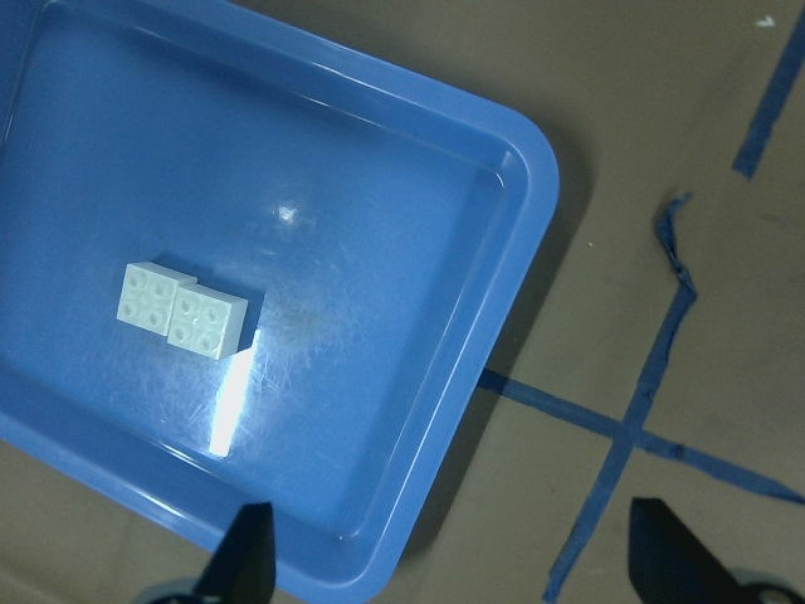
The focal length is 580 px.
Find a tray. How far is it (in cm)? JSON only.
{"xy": [503, 291], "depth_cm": 26.4}
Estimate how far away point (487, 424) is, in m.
0.305
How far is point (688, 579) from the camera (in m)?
0.115
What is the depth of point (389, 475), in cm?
31.4
